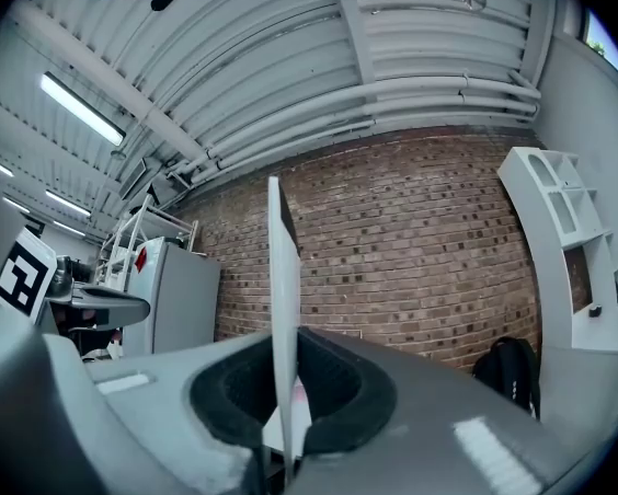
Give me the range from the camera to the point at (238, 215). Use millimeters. 1485 millimeters.
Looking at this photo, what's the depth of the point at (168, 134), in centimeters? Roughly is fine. 120 centimeters.
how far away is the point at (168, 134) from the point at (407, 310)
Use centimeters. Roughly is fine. 260 centimeters.
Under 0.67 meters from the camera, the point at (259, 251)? No.
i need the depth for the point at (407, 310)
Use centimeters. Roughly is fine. 83 centimeters.
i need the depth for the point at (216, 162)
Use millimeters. 1456 millimeters.
